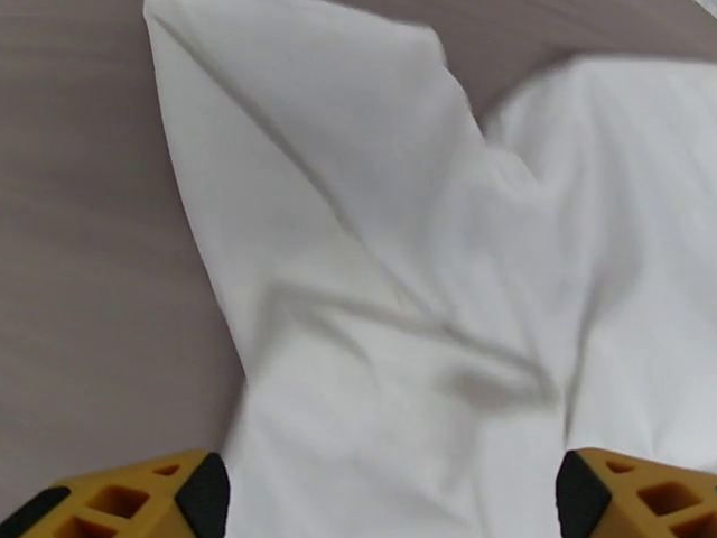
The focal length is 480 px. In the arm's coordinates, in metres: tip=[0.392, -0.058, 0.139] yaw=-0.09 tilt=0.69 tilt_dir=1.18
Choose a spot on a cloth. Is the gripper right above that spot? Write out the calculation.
Cloth: at (459, 304)
Where the gripper would land: (312, 408)
Gap right in the picture ≈ 0.074 m
Gap up in the picture ≈ 0.051 m
Picture right, in the arm's axes = (cos(yaw), sin(yaw)) = (cos(-0.09), sin(-0.09)) = (0.996, -0.090)
Picture up, in the arm's axes = (-sin(yaw), cos(yaw)) = (0.090, 0.996)
Move = gap right × picture right + gap up × picture up = 0.074 × (0.996, -0.090) + 0.051 × (0.090, 0.996) = (0.078, 0.044) m
Target = tip + move = (0.392, -0.058) + (0.078, 0.044) = (0.470, -0.014) m
Length of the move = √(0.078² + 0.044²) = 0.090 m
Lined up (within 0.02 m)? 0.090 ≥ 0.02, so no
